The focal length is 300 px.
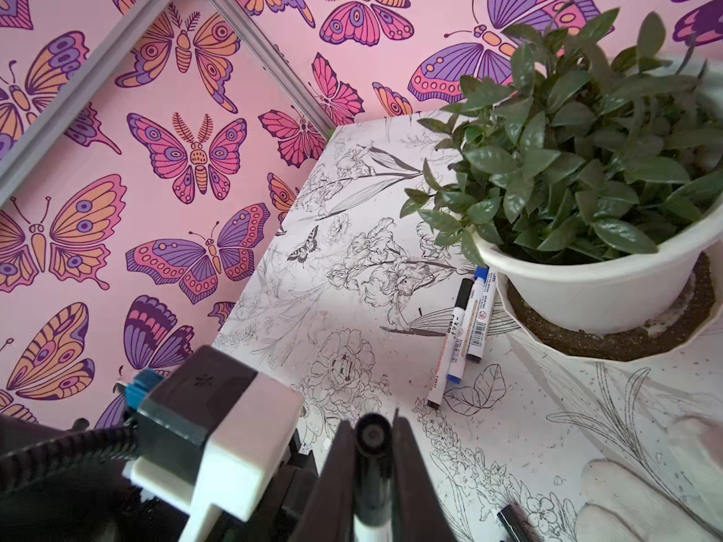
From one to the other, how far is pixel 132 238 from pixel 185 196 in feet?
0.39

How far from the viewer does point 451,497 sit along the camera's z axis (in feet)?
0.91

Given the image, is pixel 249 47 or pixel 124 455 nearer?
pixel 124 455

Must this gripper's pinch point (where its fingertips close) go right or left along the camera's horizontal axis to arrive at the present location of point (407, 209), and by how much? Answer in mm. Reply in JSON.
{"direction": "right", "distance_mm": 32}

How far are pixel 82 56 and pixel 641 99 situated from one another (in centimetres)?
73.2

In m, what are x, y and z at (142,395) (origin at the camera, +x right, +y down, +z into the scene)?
(-0.079, 0.042, 0.114)

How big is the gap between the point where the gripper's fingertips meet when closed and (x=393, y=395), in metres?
0.27

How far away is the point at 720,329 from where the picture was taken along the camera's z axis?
0.713 ft

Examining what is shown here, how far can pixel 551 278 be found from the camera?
0.17 meters

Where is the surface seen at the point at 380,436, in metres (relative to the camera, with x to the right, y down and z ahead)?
(0.006, 0.044, 0.087)

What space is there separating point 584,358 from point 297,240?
20.12 inches

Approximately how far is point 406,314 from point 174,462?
31.1 cm

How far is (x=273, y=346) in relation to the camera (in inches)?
20.72

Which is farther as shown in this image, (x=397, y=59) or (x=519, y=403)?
(x=397, y=59)

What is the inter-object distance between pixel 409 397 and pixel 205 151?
60.6 cm

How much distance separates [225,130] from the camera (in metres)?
0.66

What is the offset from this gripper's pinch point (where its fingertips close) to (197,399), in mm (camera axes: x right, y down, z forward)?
(-55, -9, 7)

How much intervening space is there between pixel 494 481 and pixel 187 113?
28.96 inches

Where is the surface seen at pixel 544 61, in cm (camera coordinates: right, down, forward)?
(11.2, -12.0, 18.0)

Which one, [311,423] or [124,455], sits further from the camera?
[311,423]

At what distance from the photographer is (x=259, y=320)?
58.5 centimetres

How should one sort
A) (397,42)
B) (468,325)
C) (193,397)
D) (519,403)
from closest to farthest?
(193,397)
(519,403)
(468,325)
(397,42)

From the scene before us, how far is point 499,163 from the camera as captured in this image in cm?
15.3

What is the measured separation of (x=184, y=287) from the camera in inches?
26.41

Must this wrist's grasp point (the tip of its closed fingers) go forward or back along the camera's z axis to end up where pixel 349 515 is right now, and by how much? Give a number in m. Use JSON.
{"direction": "back", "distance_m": 0.030}

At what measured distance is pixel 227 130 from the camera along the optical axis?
660 mm

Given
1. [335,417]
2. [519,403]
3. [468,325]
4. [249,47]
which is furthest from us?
[249,47]
